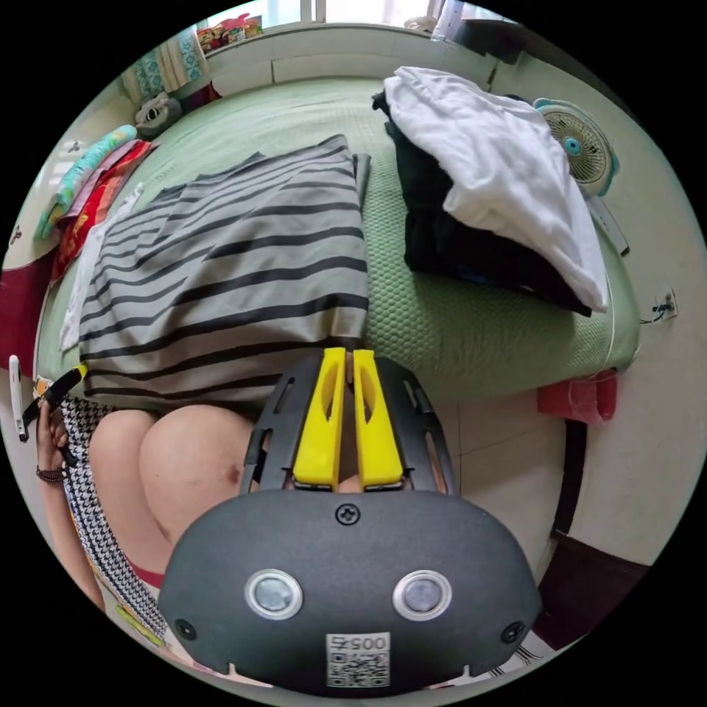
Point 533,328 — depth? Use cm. 19.1cm
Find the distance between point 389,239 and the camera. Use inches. 7.6in
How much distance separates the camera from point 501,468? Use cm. 59.6cm
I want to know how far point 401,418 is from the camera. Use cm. 7.8cm
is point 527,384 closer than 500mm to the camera Yes
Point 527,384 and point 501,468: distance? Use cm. 61.6cm
